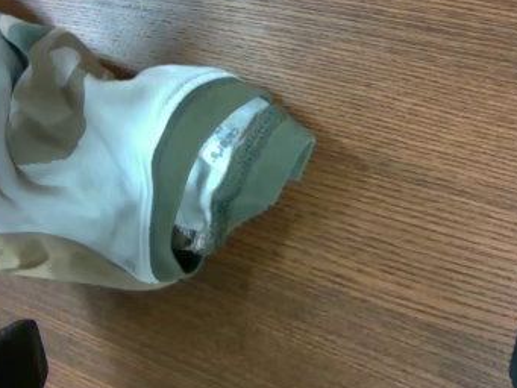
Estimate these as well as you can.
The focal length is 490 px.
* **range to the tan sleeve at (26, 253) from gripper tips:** 15 cm
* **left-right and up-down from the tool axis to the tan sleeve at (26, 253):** left 11 cm, then down 5 cm
